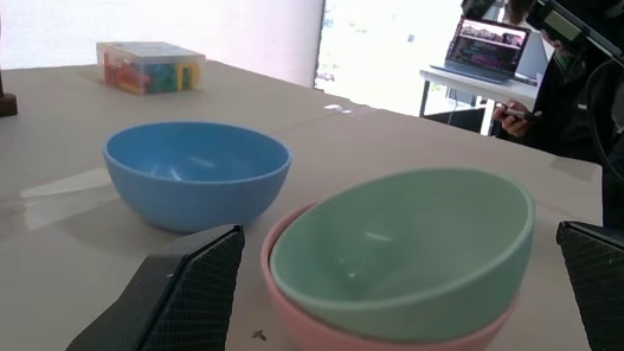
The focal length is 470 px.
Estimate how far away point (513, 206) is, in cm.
23.8
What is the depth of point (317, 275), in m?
0.265
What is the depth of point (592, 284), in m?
0.090
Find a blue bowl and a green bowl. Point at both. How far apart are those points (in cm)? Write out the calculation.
Blue bowl: at (198, 185), depth ≈ 29.6 cm
Green bowl: at (413, 256), depth ≈ 28.3 cm
Difference in the image plane ≈ 14.2 cm
Depth difference = 29.6 − 28.3 = 1.3 cm
Total distance = √(difference in the image plane² + depth difference²) = √(14.2² + 1.3²) = 14.3 cm
